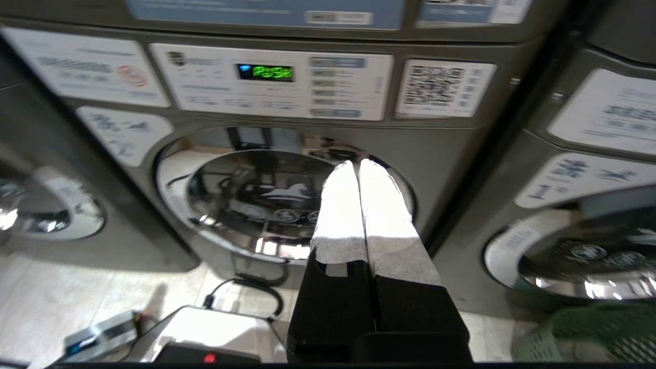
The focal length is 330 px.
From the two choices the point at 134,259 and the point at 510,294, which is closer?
the point at 510,294

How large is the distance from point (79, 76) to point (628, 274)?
3.700ft

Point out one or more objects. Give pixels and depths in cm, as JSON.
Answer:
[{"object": "green laundry basket", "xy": [586, 329], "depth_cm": 91.0}]

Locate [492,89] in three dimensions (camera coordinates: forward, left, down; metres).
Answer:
(0.411, -0.203, -0.118)

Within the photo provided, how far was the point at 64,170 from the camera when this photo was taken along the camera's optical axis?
69.1 centimetres

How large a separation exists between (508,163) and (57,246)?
130.7cm

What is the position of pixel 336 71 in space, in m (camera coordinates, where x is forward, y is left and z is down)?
(0.396, -0.010, -0.133)

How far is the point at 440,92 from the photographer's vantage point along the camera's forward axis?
41.8cm

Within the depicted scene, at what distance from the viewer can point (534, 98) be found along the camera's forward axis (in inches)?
17.42

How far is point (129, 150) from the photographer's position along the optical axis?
0.585 meters

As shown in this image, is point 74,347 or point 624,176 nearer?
point 624,176

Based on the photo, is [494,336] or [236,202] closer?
[236,202]

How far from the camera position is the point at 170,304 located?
1.165 metres

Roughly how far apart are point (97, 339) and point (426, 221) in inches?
42.64

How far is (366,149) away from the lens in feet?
1.693

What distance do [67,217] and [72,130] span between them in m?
0.372

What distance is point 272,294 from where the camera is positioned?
115.1 cm

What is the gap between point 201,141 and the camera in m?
0.543
